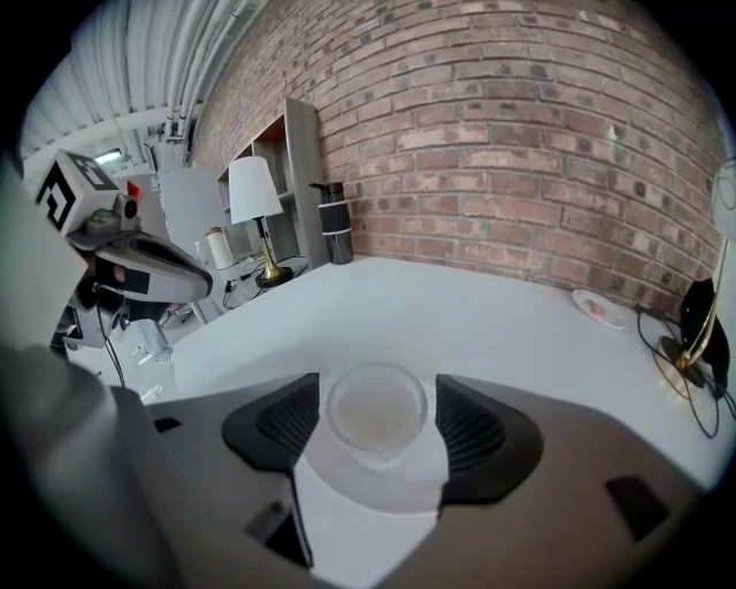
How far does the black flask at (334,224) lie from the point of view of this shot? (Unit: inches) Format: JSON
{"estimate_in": 19.1}
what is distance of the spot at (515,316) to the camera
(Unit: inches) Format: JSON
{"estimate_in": 10.1}
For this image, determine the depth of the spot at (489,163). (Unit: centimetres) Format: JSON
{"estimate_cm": 29.7}
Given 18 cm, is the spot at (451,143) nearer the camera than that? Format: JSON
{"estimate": false}
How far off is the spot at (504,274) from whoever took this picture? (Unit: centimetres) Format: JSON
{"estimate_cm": 38.9}
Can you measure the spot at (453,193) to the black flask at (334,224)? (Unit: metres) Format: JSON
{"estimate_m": 0.337}
